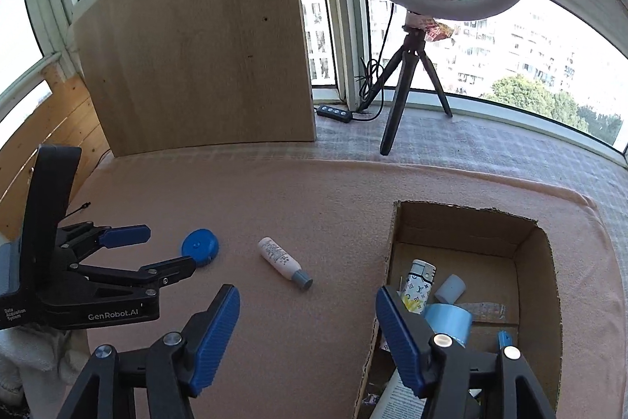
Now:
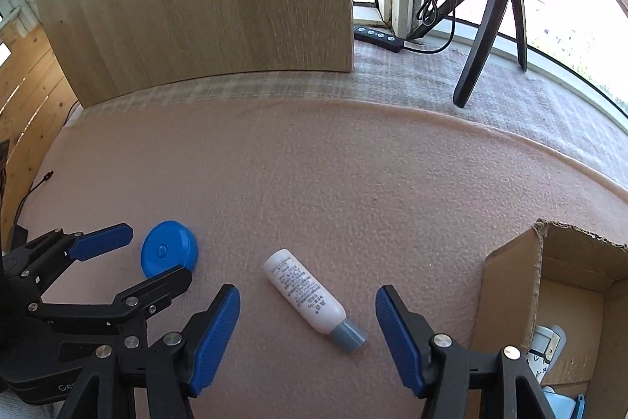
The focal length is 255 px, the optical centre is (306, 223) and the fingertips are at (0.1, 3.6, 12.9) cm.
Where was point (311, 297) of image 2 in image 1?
[281, 257]
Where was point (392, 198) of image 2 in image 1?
[330, 212]
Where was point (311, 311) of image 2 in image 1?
[281, 264]
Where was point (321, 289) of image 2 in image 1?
[287, 254]
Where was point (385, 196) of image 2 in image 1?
[326, 211]
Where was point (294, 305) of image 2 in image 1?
[272, 263]
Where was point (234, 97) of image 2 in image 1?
[239, 159]
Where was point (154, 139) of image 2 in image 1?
[185, 184]
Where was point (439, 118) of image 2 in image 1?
[365, 164]
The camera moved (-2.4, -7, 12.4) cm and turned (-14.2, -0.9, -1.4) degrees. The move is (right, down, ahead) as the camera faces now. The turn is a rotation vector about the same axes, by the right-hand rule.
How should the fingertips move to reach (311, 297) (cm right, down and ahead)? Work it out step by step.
Same point in image 1: (281, 257)
Lens distortion: small
With the camera's turn undone = (281, 257) rotated by (14.2, 0.9, 1.4) degrees = (285, 193)
Shift in y = 193 - 297 = -104 px
Pixels from centre = 193 - 223 = -30 px
Depth = (focal length × move down - pixels from centre × move ahead) / shift = (255 × (-7) - (-30) × 12.4) / (-104) = (-1785 - (-372)) / (-104) = -1413 / (-104) = 13.6 cm
Right of the camera ≈ 0.2 cm
Down from the camera ≈ 4.1 cm
From the fingertips = (right, down, depth) - fingertips = (0.2, 4.1, 13.6) - (0.1, 3.6, 12.9) = (0.1, 0.5, 0.7) cm
Would the fingertips close on that exact spot? maybe
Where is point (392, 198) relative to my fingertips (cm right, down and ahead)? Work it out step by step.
Same point in image 1: (330, 212)
Lens distortion: small
With the camera's turn undone = (330, 212) rotated by (14.2, 0.9, 1.4) degrees = (336, 147)
Shift in x = 336 - 392 = -56 px
Pixels from centre = 336 - 306 = 30 px
Depth = (focal length × move right - pixels from centre × move ahead) / shift = (255 × (-2.4) - 30 × 12.4) / (-56) = (-612 - 372) / (-56) = -984 / (-56) = 17.6 cm
Right of the camera ≈ 6.2 cm
Down from the camera ≈ -1.8 cm
From the fingertips = (right, down, depth) - fingertips = (6.2, -1.8, 17.6) - (0.1, 3.6, 12.9) = (6.1, -5.4, 4.7) cm
Would the fingertips close on that exact spot? no
